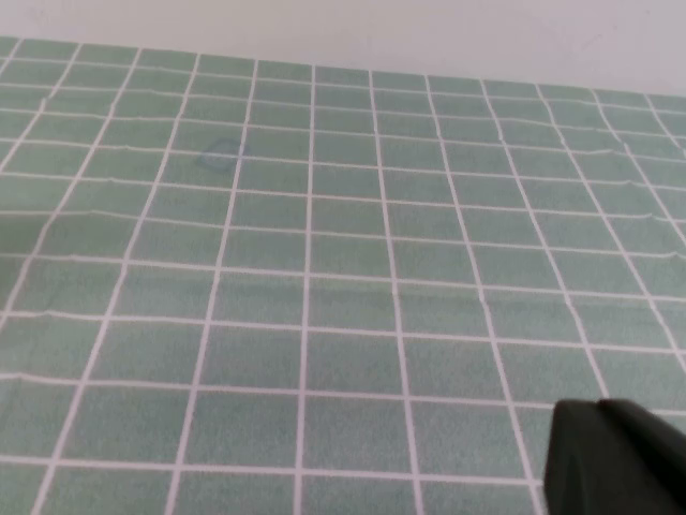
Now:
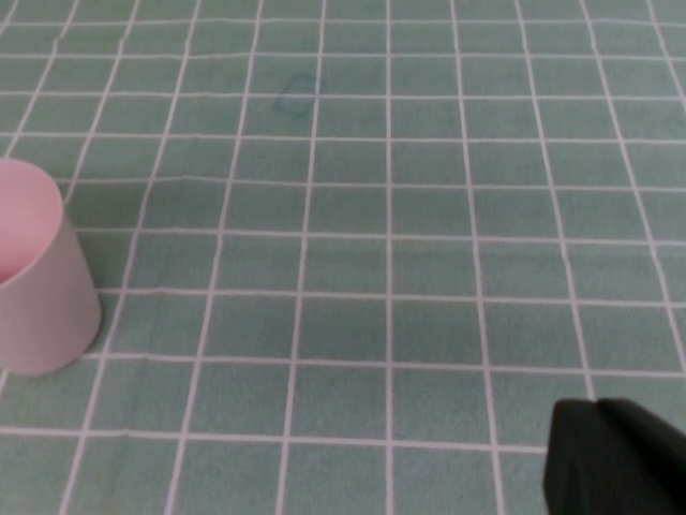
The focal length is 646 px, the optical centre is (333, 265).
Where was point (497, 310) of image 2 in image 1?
[417, 345]
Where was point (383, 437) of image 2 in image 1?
[292, 465]
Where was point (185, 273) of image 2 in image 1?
[81, 298]
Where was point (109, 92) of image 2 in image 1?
[24, 140]
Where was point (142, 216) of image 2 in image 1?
[39, 243]
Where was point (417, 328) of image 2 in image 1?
[333, 359]
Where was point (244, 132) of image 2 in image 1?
[162, 180]
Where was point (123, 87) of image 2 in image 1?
[40, 136]
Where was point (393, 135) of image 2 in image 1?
[314, 192]
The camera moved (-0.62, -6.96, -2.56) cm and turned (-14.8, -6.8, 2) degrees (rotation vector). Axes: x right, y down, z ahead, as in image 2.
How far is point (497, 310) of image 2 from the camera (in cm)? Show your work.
In image 1: (417, 345)
Lens distortion: small
Without the rotation = (417, 345) rotated by (14.8, 6.8, -2) degrees = (497, 172)
Parallax in y = 172 - 310 = -138 px
Pixels from centre = 172 - 265 = -93 px
Depth = (focal length · move down - pixels from centre · move ahead) / parallax = (646 · (-6.96) - (-93) · (-2.56)) / (-138) = (-4496.16 - 238.08) / (-138) = -4734.24 / (-138) = 34.3 cm
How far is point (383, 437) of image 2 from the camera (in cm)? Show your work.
In image 1: (292, 465)
Lens distortion: small
Without the rotation = (292, 465) rotated by (14.8, 6.8, -2) degrees = (373, 292)
Parallax in y = 292 - 437 = -145 px
Pixels from centre = 292 - 265 = 27 px
Depth = (focal length · move down - pixels from centre · move ahead) / parallax = (646 · (-6.96) - 27 · (-2.56)) / (-145) = (-4496.16 - (-69.12)) / (-145) = -4427.04 / (-145) = 30.5 cm
